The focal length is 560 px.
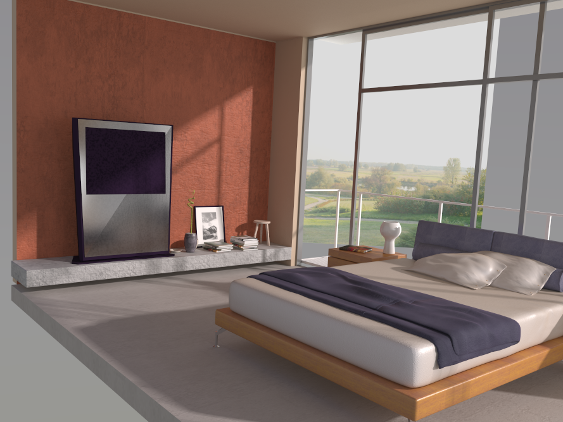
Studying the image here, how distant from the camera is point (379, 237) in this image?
25.0 meters

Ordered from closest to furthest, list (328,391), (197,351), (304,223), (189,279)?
(328,391) < (197,351) < (189,279) < (304,223)

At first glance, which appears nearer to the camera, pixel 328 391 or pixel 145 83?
pixel 328 391

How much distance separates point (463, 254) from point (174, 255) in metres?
3.44

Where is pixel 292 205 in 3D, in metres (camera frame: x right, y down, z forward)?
(0.15, -0.07, 7.87)

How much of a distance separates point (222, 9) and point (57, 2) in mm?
1791

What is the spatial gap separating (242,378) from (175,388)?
0.49 m

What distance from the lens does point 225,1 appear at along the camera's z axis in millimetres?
5995

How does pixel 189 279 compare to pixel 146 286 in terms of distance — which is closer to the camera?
pixel 146 286

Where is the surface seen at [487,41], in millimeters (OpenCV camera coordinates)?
(2053, -1693, 5664)

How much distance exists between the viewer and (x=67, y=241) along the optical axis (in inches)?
254

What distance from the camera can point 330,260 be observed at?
6152 millimetres

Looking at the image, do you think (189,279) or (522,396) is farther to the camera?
(189,279)

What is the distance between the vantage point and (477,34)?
24.1 metres

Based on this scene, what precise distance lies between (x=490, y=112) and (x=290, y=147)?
19119 mm

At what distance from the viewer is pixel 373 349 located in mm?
3280

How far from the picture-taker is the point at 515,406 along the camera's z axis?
146 inches

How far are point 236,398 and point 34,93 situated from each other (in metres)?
4.22

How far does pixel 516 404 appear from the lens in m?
3.75

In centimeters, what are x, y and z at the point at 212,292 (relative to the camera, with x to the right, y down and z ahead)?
(-77, 91, 623)

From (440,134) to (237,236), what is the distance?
1887cm

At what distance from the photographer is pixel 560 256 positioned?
474cm

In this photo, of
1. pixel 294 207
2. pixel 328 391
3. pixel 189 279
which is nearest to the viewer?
pixel 328 391
